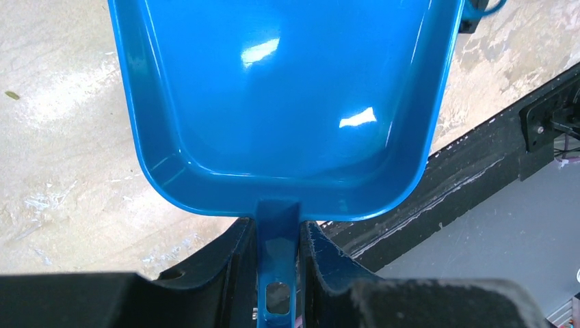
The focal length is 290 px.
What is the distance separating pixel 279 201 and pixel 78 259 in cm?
25.0

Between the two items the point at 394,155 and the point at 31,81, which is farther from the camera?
the point at 31,81

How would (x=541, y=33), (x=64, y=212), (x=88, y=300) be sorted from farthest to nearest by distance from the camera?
(x=541, y=33) > (x=64, y=212) > (x=88, y=300)

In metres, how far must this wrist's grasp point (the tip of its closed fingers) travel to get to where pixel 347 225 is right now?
0.23

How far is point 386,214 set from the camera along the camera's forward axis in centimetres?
37.2

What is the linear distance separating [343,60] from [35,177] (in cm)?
26.4

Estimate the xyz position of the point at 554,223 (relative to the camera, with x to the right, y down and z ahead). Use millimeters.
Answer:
(444, 97, 497)

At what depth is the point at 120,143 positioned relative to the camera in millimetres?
248

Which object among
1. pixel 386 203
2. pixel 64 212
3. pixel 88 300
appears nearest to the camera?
pixel 88 300

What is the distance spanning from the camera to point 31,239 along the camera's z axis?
0.25m

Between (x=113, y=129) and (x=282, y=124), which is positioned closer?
(x=282, y=124)

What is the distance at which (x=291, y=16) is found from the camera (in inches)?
4.42

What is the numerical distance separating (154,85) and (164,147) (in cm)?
2.6

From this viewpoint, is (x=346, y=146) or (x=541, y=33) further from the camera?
(x=541, y=33)

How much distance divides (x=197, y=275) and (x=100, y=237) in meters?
0.26

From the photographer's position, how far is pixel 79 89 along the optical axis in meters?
0.23

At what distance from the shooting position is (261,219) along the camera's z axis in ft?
0.43

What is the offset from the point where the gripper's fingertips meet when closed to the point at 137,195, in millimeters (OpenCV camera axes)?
(-136, 2, 119)

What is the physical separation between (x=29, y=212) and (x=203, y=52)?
24.1cm

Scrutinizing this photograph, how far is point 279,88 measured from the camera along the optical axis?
123 mm

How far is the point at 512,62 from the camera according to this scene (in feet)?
1.18

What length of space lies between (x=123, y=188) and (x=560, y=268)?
74.6 centimetres

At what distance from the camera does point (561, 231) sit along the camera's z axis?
0.51 meters

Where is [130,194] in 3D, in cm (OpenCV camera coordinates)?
(-14.9, 2.5, 26.5)

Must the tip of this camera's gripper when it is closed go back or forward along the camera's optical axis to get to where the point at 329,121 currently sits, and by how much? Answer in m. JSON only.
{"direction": "back", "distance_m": 0.020}

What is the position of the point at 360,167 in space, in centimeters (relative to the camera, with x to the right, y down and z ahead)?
(3.0, 0.0, 13.5)

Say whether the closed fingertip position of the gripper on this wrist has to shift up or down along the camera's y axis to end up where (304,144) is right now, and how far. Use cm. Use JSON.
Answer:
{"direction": "up", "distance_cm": 3.4}
